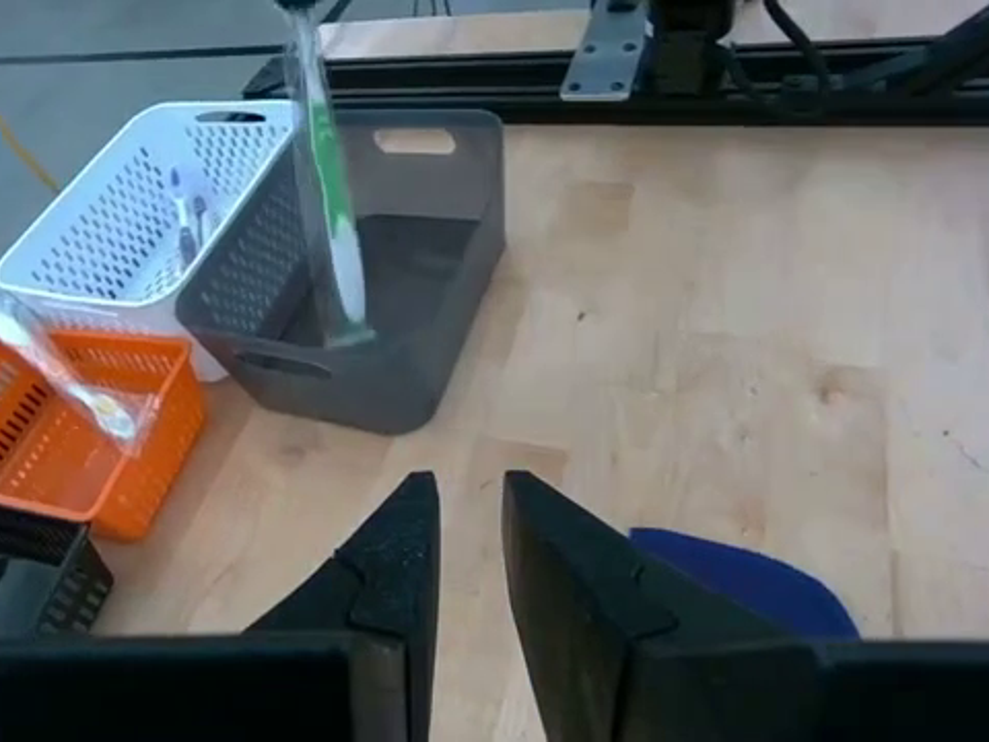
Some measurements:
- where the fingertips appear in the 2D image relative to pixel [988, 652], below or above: above
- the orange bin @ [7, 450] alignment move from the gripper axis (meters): left 0.263 and down 0.132
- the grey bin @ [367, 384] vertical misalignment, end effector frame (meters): down 0.059
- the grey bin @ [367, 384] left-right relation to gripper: left
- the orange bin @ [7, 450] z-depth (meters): 0.421
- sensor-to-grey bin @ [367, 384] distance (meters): 0.326
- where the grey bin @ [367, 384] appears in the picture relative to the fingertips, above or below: above
